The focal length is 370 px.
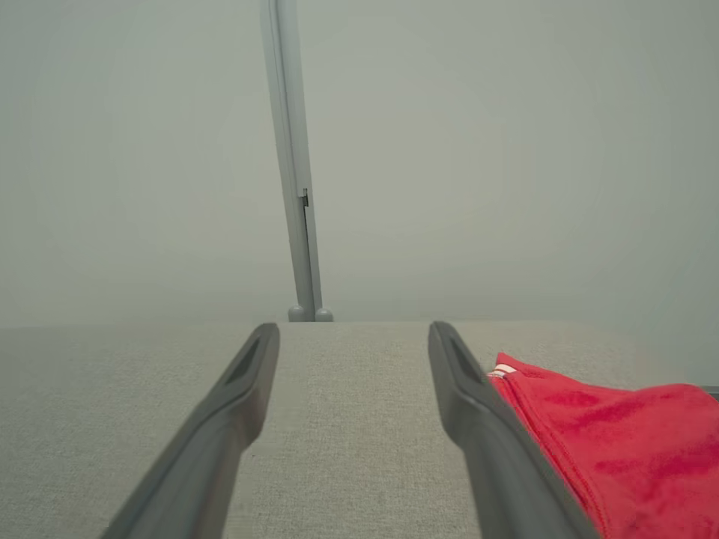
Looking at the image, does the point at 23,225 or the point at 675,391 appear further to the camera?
the point at 23,225

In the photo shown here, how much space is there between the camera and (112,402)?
1.157 feet

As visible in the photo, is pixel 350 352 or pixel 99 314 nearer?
pixel 350 352

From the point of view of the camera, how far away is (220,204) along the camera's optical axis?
769 mm

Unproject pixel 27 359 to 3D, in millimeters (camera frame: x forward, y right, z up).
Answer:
(442, -426, -115)

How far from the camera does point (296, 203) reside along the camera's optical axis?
0.762 metres

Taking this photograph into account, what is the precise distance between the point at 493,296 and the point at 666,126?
0.410 metres

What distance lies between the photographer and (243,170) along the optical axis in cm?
74.0

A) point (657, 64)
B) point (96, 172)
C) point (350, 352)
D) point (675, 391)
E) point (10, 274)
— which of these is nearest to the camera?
point (675, 391)

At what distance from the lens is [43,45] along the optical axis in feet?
2.209

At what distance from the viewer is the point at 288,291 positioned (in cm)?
83.6

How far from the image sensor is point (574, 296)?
0.771m

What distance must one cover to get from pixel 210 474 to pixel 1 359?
0.591m

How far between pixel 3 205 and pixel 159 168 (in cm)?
40.2

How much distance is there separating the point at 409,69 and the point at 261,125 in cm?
28.2

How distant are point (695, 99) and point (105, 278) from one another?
121.9 cm

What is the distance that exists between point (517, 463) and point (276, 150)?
2.410ft

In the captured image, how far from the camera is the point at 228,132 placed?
2.349 feet

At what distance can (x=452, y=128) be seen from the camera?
26.56 inches

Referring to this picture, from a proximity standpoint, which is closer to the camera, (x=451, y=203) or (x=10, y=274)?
(x=451, y=203)

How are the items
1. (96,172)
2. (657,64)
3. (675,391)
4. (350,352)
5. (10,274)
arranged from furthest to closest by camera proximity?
(10,274), (96,172), (657,64), (350,352), (675,391)

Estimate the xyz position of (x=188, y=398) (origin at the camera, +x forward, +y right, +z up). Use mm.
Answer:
(354, -172, -129)

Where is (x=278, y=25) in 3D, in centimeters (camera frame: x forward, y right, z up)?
(64.7, -13.9, 41.2)
